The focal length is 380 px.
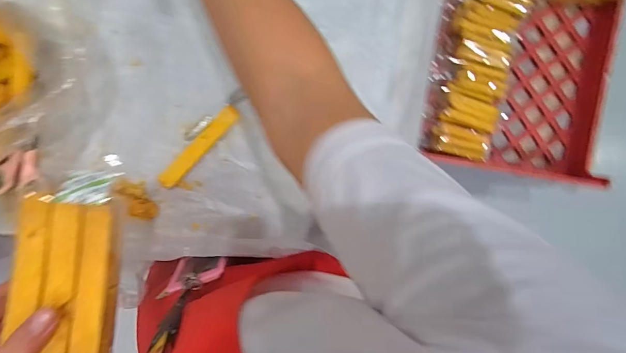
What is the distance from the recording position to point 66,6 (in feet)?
1.177

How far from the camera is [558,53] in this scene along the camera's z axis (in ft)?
3.158

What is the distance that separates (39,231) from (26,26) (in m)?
0.225

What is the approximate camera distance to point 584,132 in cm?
96.4

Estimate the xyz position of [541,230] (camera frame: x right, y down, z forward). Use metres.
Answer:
(0.719, 0.170, 1.228)

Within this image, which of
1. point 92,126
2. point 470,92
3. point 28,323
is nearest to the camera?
point 28,323

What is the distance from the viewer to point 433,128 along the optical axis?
37.41 inches

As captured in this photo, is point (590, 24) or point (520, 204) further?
point (520, 204)

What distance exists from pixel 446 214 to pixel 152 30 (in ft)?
1.346

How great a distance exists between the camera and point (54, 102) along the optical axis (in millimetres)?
434

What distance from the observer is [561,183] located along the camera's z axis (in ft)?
3.431

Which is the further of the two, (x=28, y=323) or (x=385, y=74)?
(x=385, y=74)

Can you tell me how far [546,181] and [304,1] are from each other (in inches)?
38.14

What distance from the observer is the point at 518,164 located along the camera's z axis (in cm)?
101.1

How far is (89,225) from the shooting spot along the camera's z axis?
28.4 cm

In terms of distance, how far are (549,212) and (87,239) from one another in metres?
1.234

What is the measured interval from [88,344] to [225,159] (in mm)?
245

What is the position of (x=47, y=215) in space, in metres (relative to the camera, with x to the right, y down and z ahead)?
(-0.198, 0.029, 0.276)

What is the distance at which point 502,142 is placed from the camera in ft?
3.313

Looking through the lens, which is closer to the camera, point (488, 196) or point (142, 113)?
point (142, 113)

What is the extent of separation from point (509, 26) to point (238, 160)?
2.640 ft

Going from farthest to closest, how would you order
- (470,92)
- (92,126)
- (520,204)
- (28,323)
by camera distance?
(520,204)
(470,92)
(92,126)
(28,323)

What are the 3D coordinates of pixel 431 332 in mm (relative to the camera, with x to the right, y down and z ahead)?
(45, 60, 149)
